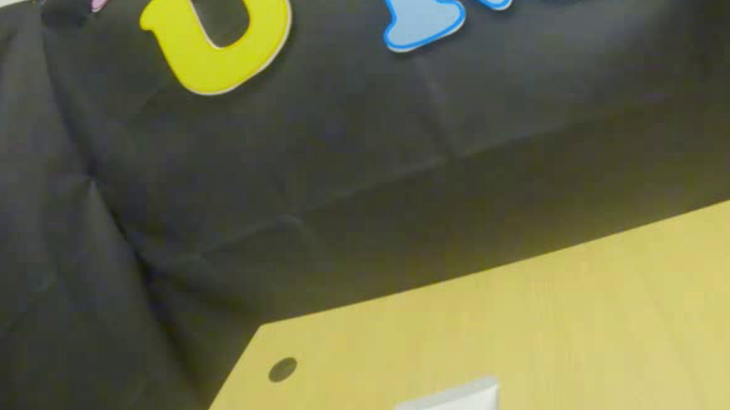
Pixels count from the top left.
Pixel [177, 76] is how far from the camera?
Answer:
About 24.4 in.
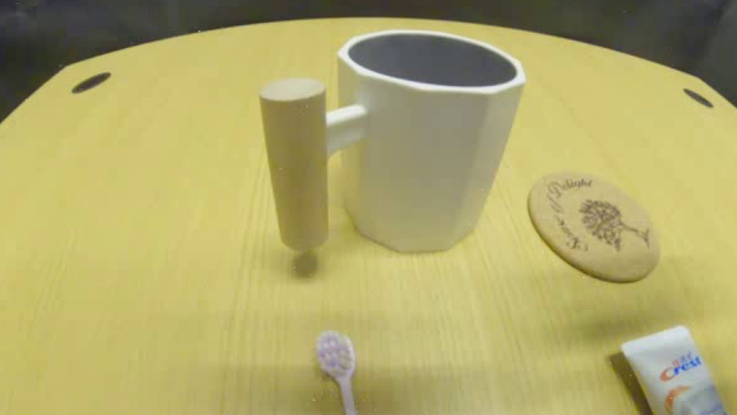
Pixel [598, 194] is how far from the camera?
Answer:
About 9.5 in.
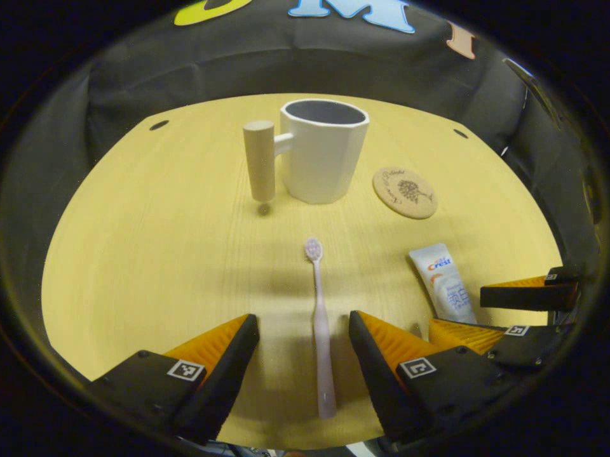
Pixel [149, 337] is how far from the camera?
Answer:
About 4.7 in.
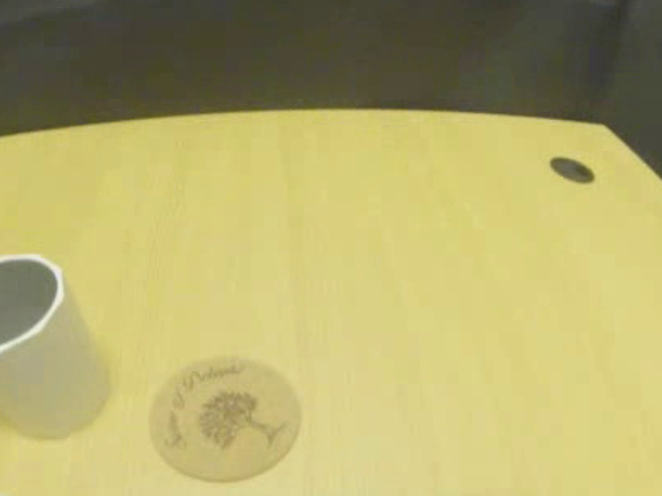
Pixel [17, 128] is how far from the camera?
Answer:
About 26.8 in.
